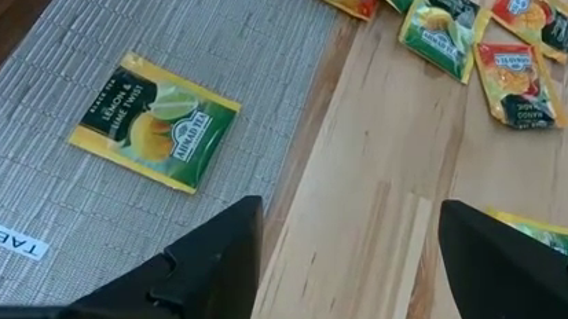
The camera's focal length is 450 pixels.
> Pick the nearer of the spot at pixel (x=508, y=244) and the spot at pixel (x=268, y=57). Tell me briefly.
The spot at pixel (x=508, y=244) sits closer.
> How far does the spot at pixel (x=421, y=168) lie from the point of view of this shot? Tell me briefly.
Estimated at 29.8 centimetres.
> Which of the spot at pixel (x=395, y=50) and the spot at pixel (x=317, y=165) is at the greater distance from the camera? Tell me briefly.
Looks like the spot at pixel (x=395, y=50).
> Can you measure the spot at pixel (x=508, y=244) to the spot at pixel (x=317, y=165)? Tell me briefly.
It's about 20.8 centimetres.
> I need to know which is nearer the camera, the spot at pixel (x=535, y=13) or the spot at pixel (x=300, y=259). Tell me briefly.
The nearer one is the spot at pixel (x=300, y=259).
> how far is it the spot at pixel (x=300, y=259) to the spot at pixel (x=395, y=50)
Tell me briefly.
Looks like 17.1 centimetres.
